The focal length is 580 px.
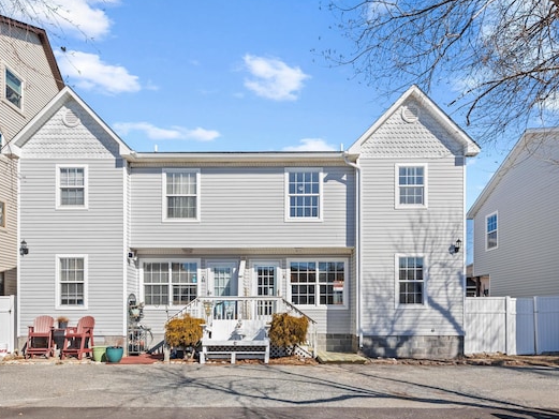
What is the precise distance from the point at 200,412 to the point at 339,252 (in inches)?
357

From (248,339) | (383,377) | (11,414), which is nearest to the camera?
(11,414)

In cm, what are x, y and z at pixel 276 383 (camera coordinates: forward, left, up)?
(1215, 7, -358)

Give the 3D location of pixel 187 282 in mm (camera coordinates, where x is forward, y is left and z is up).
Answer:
(17657, 2778, -2196)

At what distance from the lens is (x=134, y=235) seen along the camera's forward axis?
17.2 m

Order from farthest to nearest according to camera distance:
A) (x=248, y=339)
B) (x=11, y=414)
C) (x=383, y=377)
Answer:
(x=248, y=339), (x=383, y=377), (x=11, y=414)

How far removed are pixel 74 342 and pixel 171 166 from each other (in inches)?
225

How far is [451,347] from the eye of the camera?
16.8 meters

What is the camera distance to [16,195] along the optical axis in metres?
18.0

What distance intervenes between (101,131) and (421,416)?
11973 millimetres

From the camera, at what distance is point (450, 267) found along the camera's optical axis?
16910 mm

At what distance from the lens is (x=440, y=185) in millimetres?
17049

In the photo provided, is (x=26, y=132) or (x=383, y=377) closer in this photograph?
(x=383, y=377)

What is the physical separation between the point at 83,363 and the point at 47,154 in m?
6.05

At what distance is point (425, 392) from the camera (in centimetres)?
1148

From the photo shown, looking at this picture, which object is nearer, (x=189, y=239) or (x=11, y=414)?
(x=11, y=414)

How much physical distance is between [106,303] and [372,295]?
7.57 meters

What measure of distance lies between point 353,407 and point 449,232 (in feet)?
27.6

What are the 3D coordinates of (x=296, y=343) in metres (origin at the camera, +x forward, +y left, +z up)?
(15.70, -0.46, -3.57)

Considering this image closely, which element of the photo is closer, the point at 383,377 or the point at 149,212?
the point at 383,377

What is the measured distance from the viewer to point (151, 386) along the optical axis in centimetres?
1177

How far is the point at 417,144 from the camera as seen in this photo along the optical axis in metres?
17.1

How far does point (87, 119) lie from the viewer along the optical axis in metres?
17.0
